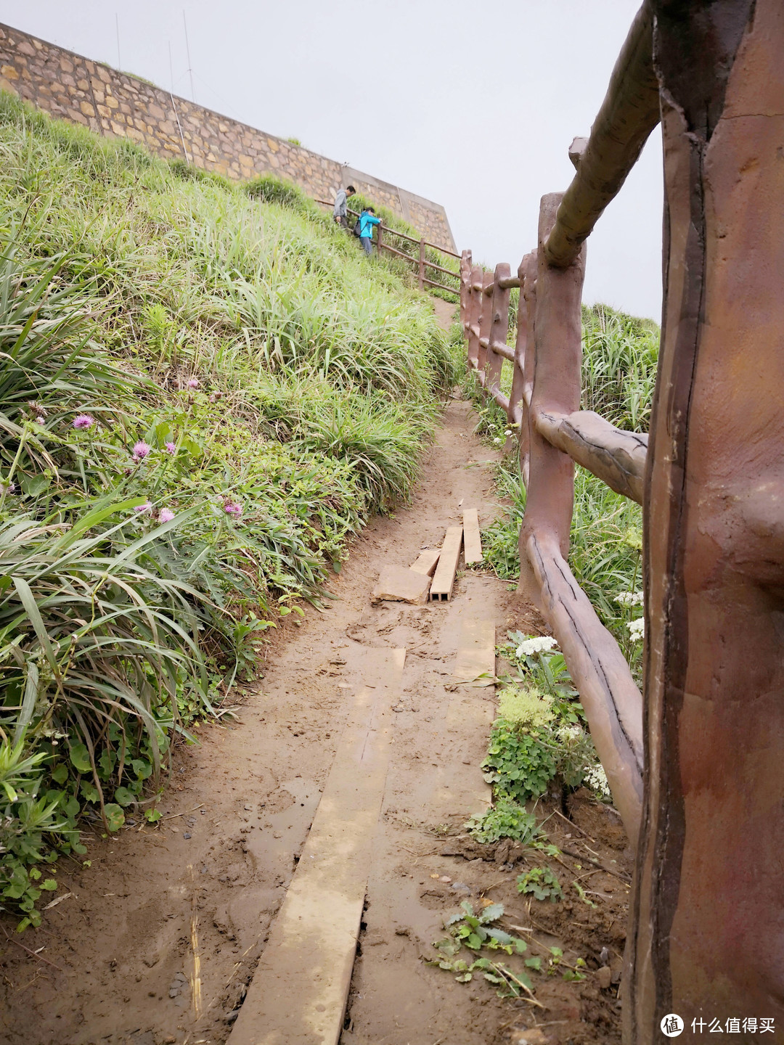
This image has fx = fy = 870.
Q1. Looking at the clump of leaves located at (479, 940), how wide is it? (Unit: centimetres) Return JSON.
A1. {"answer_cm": 26.2}

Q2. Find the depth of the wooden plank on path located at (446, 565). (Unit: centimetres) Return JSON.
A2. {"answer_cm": 392.4}

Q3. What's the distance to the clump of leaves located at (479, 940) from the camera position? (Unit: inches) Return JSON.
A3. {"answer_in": 82.3}

